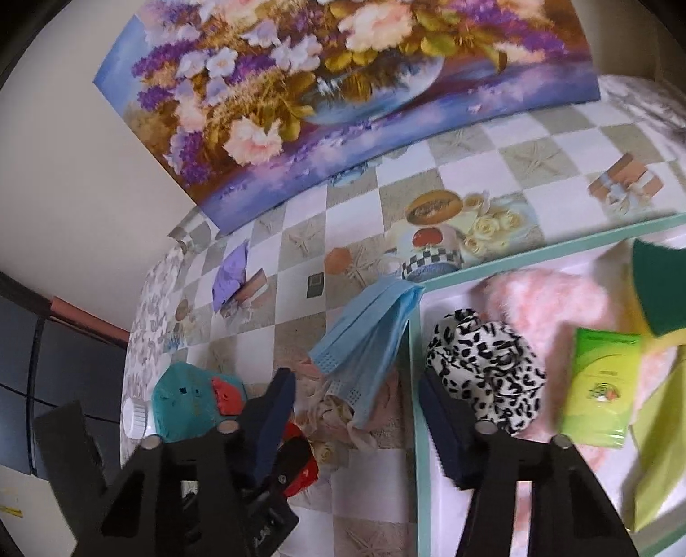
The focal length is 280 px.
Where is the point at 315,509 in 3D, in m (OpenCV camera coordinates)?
(-0.026, 0.193, 0.172)

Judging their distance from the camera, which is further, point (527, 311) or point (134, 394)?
point (134, 394)

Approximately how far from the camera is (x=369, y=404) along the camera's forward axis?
138 millimetres

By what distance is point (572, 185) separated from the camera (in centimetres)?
16.6

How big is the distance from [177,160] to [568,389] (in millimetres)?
488

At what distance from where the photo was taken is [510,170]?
20.6cm

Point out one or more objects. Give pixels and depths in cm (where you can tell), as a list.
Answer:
- flower painting [344,74]: 23.7 cm
- mask [371,330]: 15.3 cm
- green cloth [667,438]
- pink fluffy cloth [551,299]: 13.0 cm
- sponge [667,290]
- green tissue pack [602,384]

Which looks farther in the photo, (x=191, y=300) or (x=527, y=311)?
(x=191, y=300)

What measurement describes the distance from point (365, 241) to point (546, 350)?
7.24 inches

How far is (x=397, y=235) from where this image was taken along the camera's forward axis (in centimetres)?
24.3

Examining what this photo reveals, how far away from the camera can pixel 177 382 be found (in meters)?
0.201

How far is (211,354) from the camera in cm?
32.8

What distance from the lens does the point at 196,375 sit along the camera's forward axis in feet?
0.718

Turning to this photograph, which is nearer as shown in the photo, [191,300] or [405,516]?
[405,516]

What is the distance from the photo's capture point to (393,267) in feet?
0.762

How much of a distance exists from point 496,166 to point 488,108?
8.7cm

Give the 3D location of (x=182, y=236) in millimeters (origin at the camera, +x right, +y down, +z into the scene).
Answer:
(-336, -94, 507)

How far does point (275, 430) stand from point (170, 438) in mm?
180
